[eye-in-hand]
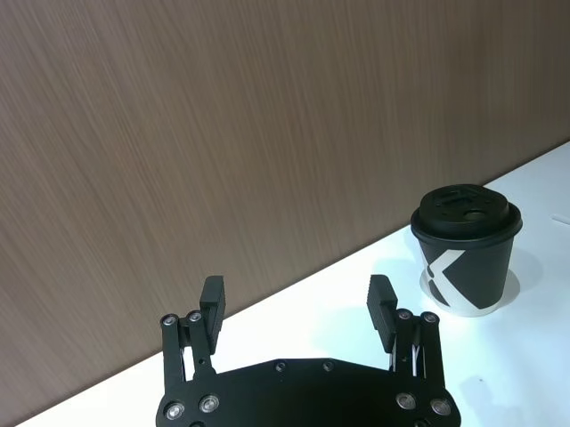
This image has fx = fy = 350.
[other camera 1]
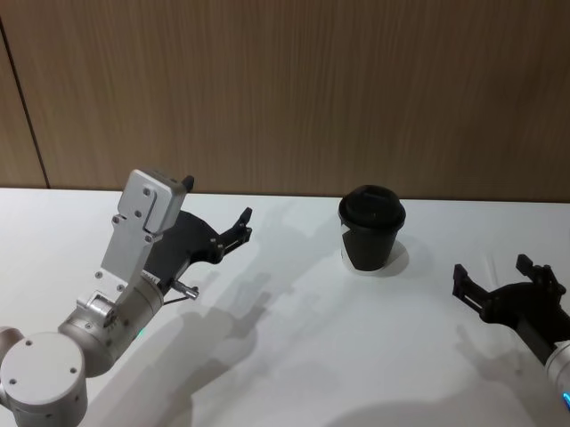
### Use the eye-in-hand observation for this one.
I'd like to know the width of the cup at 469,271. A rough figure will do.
Close to 0.08 m.

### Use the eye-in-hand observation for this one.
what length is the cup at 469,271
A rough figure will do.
It's about 0.12 m long.

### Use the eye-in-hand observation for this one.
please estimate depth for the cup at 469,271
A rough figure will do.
Estimated at 0.30 m.

